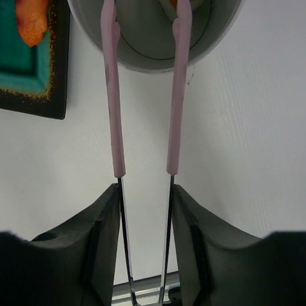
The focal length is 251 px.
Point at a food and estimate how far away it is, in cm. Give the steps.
Position in the image: (31, 19)
Edge pixels: (16, 23), (47, 23)
Size in pixels = 47 - 16 = 31 px
True size ≈ 3.3 cm
Distance from the camera = focal length * true size / size in pixels = 251 * 3.3 / 31 = 26.7 cm
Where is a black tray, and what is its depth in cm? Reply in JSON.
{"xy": [6, 106], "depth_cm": 31.1}
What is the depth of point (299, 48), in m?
0.279
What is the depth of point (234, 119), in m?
0.318
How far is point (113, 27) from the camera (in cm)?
12.7
